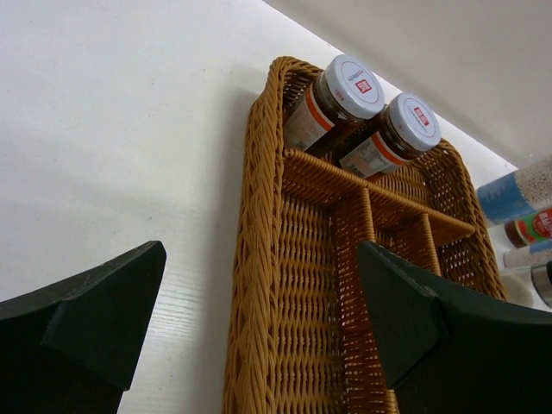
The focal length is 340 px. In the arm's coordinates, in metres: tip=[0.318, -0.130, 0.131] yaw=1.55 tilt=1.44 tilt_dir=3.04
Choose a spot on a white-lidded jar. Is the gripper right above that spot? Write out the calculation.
White-lidded jar: at (343, 98)
Spot straight below the gripper: (174, 309)
Gap right in the image: about 0.085 m
Gap up in the image: about 0.162 m
Image right, in the arm's axes = (cos(yaw), sin(yaw)) = (cos(1.55), sin(1.55)) = (0.021, 1.000)
Image up, in the arm's axes = (-sin(yaw), cos(yaw)) = (-1.000, 0.021)
Move = gap right * image right + gap up * image up = 0.085 * (0.021, 1.000) + 0.162 * (-1.000, 0.021) = (-0.160, 0.088) m
New position = tip + move = (0.318, -0.130) + (-0.160, 0.088) = (0.158, -0.042) m
Distance to move = sqrt((-0.160)^2 + 0.088^2) = 0.183 m
Lined up (within 0.02 m)? 0.183 >= 0.02, so no
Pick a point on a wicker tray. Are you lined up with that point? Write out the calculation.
Wicker tray: at (304, 349)
Spot straight below the gripper: (174, 309)
Gap right in the image: about 0.105 m
Gap up in the image: about -0.020 m
Image right, in the arm's axes = (cos(yaw), sin(yaw)) = (cos(1.55), sin(1.55)) = (0.021, 1.000)
Image up, in the arm's axes = (-sin(yaw), cos(yaw)) = (-1.000, 0.021)
Move = gap right * image right + gap up * image up = 0.105 * (0.021, 1.000) + (-0.020) * (-1.000, 0.021) = (0.022, 0.105) m
New position = tip + move = (0.318, -0.130) + (0.022, 0.105) = (0.340, -0.025) m
Distance to move = sqrt(0.022^2 + 0.105^2) = 0.107 m
Lined up (within 0.02 m)? 0.107 >= 0.02, so no
